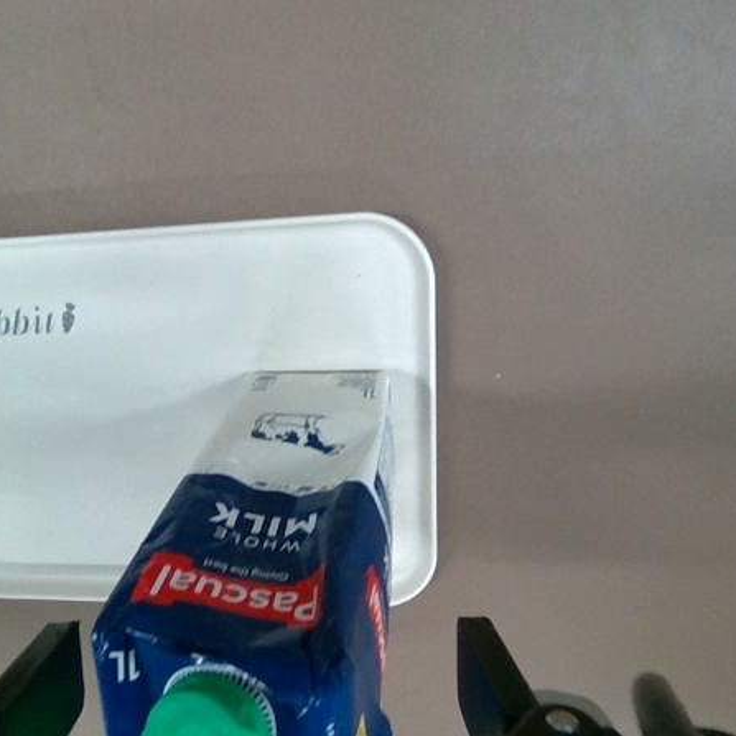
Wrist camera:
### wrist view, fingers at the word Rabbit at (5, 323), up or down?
up

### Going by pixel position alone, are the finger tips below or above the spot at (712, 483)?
below

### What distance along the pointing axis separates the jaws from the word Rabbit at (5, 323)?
approx. 18.8 centimeters

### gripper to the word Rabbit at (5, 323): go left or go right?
left

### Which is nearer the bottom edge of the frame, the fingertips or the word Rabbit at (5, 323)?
the fingertips

